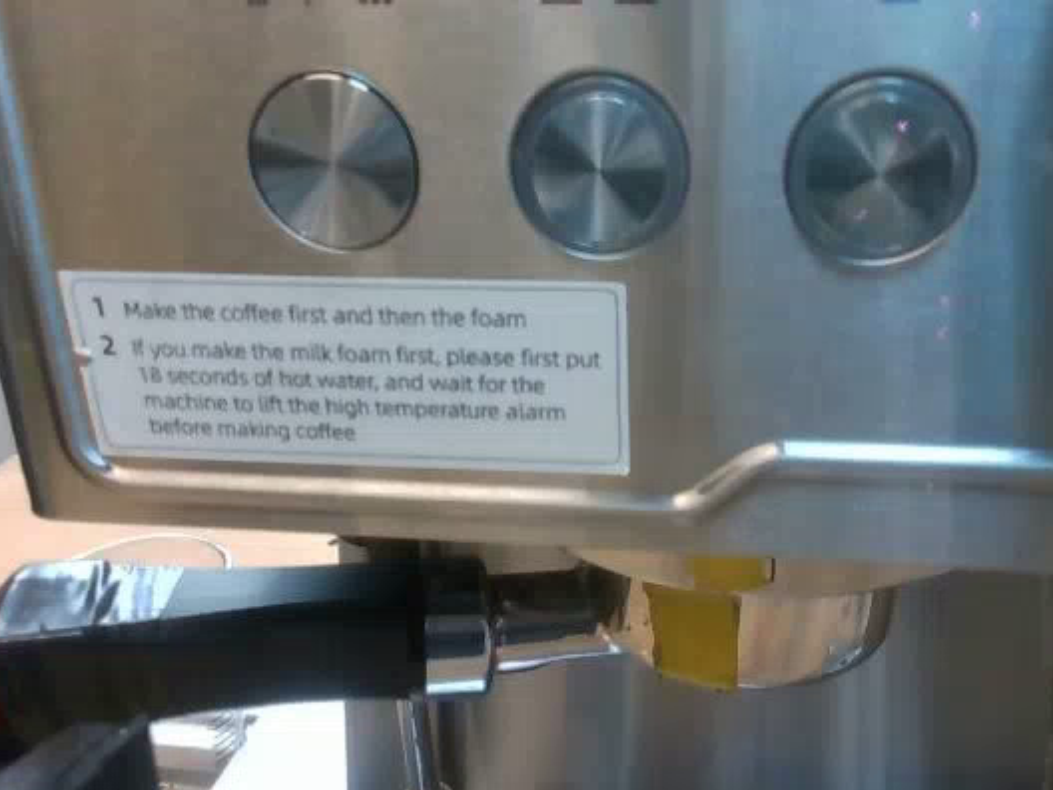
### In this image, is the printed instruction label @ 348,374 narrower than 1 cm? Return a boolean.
false

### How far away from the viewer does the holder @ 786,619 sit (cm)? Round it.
Looks like 21 cm.

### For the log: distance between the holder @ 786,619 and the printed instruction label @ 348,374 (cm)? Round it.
About 9 cm.

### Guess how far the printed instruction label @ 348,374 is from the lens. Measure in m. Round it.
It's about 0.15 m away.

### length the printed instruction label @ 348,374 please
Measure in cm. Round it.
7 cm end to end.

